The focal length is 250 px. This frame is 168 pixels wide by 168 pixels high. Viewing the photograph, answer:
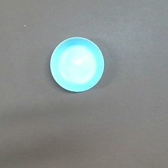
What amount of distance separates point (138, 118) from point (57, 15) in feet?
1.034

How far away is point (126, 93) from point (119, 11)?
0.631 feet

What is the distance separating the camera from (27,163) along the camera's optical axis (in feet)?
2.010

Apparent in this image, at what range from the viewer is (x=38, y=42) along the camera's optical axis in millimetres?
597

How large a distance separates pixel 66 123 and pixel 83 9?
0.277 m

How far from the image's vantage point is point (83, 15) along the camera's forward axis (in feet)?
1.949

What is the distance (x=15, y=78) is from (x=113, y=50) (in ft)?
0.807

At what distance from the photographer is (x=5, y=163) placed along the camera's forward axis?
612mm

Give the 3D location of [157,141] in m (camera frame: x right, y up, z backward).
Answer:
(0.185, -0.146, -0.613)

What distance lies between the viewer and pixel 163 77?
1.981 ft

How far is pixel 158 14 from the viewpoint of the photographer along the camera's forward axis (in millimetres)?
595

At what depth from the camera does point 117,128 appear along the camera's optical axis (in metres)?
0.610

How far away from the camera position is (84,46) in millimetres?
581

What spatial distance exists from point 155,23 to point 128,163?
1.148ft

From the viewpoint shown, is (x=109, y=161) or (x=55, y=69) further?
(x=109, y=161)

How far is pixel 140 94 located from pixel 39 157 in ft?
0.983

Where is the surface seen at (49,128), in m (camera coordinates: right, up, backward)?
(-0.086, -0.114, -0.608)

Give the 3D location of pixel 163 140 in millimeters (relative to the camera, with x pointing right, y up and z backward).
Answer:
(200, -144, -613)

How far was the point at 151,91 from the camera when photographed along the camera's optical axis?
60.6cm
